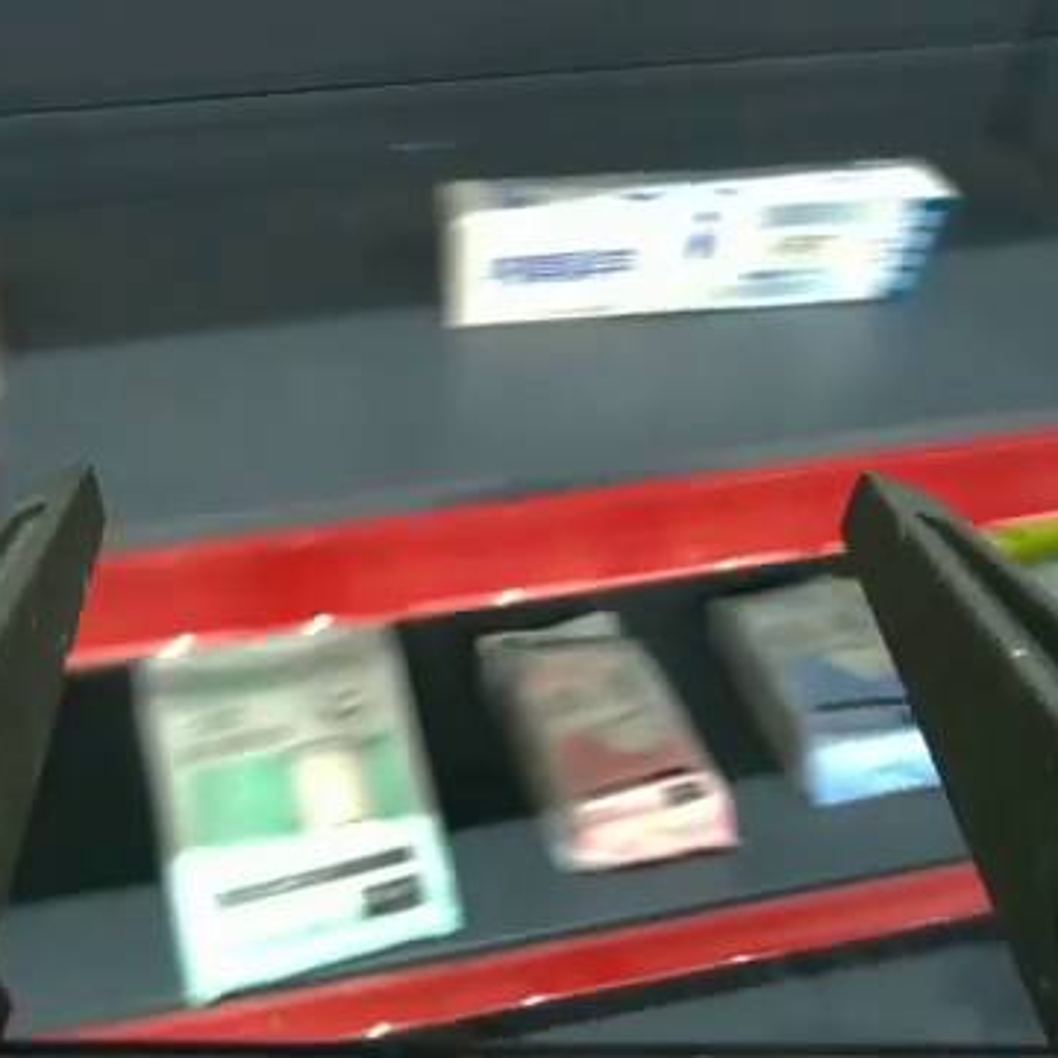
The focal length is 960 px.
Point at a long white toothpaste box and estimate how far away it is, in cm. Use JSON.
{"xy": [580, 248], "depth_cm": 42.4}
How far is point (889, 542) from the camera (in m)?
0.114
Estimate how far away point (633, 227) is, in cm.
41.9
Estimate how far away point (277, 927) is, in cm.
63.3
